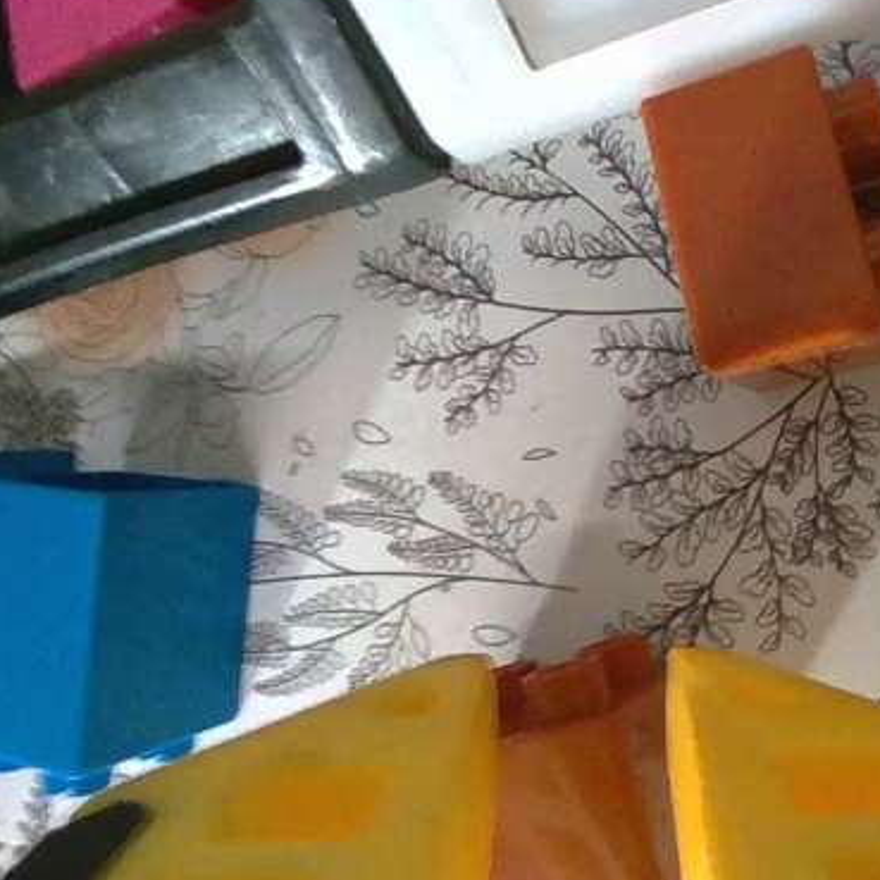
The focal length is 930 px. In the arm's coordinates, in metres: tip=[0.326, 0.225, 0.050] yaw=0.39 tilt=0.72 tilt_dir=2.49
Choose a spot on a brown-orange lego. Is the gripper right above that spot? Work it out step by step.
Brown-orange lego: at (583, 845)
Going straight down, the gripper lands at: (608, 687)
Error right in the picture ≈ -0.002 m
Error up in the picture ≈ -0.016 m
Picture right, in the arm's axes = (cos(yaw), sin(yaw)) = (cos(0.39), sin(0.39)) = (0.925, 0.380)
Picture up, in the arm's axes = (-sin(yaw), cos(yaw)) = (-0.380, 0.925)
Move = error right × picture right + error up × picture up = -0.002 × (0.925, 0.380) + (-0.016) × (-0.380, 0.925) = (0.004, -0.016) m
Target = tip + move = (0.326, 0.225) + (0.004, -0.016) = (0.330, 0.209) m
Distance to move = √(0.004² + (-0.016)²) = 0.016 m
Lined up (within 0.02 m)? 0.016 < 0.02, so yes
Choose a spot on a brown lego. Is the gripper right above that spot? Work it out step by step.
Brown lego: at (769, 160)
Going straight down, the gripper lands at: (608, 687)
Error right in the picture ≈ 0.020 m
Error up in the picture ≈ 0.054 m
Picture right, in the arm's axes = (cos(yaw), sin(yaw)) = (cos(0.39), sin(0.39)) = (0.925, 0.380)
Picture up, in the arm's axes = (-sin(yaw), cos(yaw)) = (-0.380, 0.925)
Move = error right × picture right + error up × picture up = 0.020 × (0.925, 0.380) + 0.054 × (-0.380, 0.925) = (-0.002, 0.058) m
Target = tip + move = (0.326, 0.225) + (-0.002, 0.058) = (0.324, 0.283) m
Distance to move = √((-0.002)² + 0.058²) = 0.058 m
Lined up (within 0.02 m)? 0.058 ≥ 0.02, so no
